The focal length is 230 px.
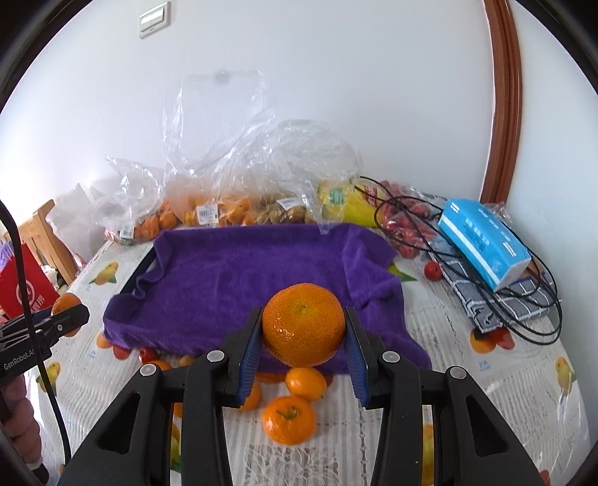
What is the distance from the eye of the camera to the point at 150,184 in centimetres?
30.2

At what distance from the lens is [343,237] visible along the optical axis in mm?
338

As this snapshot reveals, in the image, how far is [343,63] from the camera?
330mm

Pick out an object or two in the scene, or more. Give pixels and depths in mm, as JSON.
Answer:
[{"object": "blue tissue pack", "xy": [486, 243], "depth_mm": 246}, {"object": "brighter mandarin", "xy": [304, 324], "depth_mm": 97}, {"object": "purple towel", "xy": [262, 277], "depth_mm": 307}]

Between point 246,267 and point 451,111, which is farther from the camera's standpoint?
point 451,111

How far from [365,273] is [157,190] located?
0.331 m

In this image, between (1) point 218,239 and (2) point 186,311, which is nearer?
(2) point 186,311

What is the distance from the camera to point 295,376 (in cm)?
17.7

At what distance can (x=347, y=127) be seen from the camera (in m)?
0.415

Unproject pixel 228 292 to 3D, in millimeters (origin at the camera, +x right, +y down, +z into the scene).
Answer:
(-98, 49, 285)

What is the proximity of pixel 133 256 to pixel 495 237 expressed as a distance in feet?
2.016

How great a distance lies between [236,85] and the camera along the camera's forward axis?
28.0cm

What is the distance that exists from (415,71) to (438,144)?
174 mm

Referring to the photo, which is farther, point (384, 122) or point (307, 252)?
point (384, 122)

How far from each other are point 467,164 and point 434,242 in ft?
1.012

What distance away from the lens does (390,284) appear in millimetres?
218

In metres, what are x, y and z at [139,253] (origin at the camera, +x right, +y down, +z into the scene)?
(-0.321, -0.002, 0.369)

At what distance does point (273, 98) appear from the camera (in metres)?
0.383
